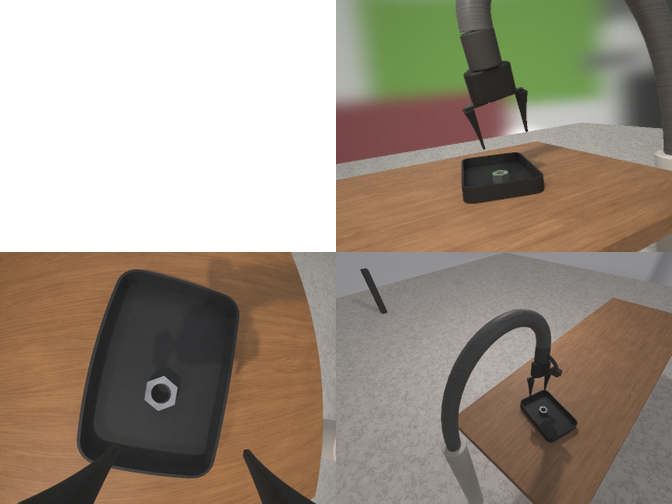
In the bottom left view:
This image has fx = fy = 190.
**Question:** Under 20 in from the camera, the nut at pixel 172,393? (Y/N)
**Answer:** Y.

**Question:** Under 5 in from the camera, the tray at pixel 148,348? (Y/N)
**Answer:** N.

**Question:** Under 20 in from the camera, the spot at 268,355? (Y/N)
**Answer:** Y.

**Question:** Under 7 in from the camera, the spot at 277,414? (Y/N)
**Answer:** N.

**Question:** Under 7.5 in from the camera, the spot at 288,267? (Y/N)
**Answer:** N.

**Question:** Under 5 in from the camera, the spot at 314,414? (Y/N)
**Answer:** N.

